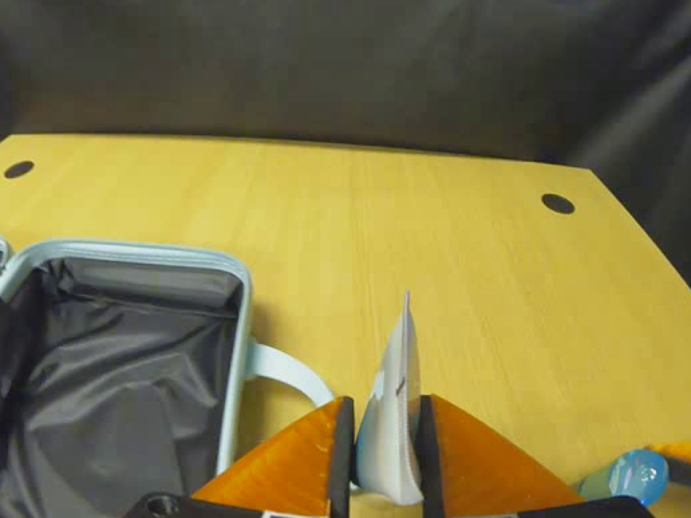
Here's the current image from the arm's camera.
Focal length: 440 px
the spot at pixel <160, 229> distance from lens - 46.2cm
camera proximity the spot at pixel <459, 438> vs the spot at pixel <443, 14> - the spot at pixel <459, 438>
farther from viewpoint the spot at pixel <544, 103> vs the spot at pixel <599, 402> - the spot at pixel <544, 103>
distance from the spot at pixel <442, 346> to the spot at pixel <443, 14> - 48.9cm
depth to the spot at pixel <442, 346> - 36.5cm
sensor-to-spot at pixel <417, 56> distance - 53.5cm
